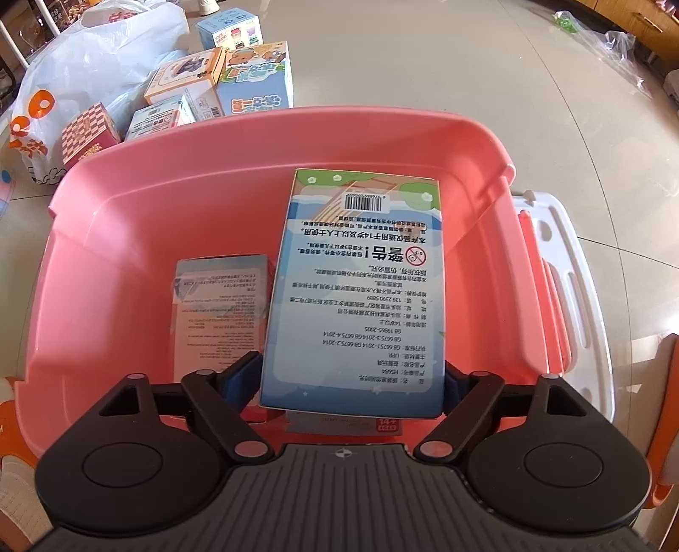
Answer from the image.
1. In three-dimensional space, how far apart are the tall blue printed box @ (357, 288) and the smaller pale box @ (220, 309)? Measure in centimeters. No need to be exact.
11 centimeters
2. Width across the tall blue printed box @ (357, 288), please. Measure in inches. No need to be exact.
3 inches
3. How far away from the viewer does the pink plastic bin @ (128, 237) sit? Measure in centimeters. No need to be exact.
20 centimeters
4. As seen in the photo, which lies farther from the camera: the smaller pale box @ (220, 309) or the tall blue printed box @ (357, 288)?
the smaller pale box
